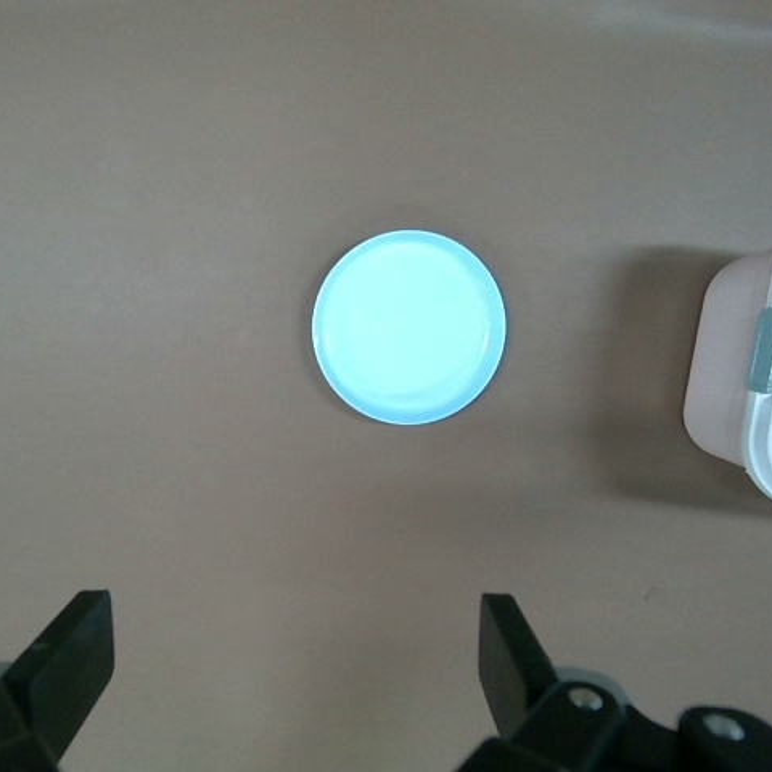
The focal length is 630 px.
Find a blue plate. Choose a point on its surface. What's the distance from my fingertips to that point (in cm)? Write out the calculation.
Where the fingertips would meet: at (295, 628), depth ≈ 16.4 cm
Blue plate: at (410, 325), depth ≈ 61.1 cm
Ahead = object depth - fingertip depth = 61.1 - 16.4 = 44.7 cm
Right of the fingertips ≈ 8.5 cm
Down from the fingertips ≈ -12.8 cm
Distance = √(ahead² + right² + down²) = √(44.7² + 8.5² + (-12.8)²) = 47.3 cm
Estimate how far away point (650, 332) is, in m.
0.620
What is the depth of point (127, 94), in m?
0.592
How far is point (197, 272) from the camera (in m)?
0.609
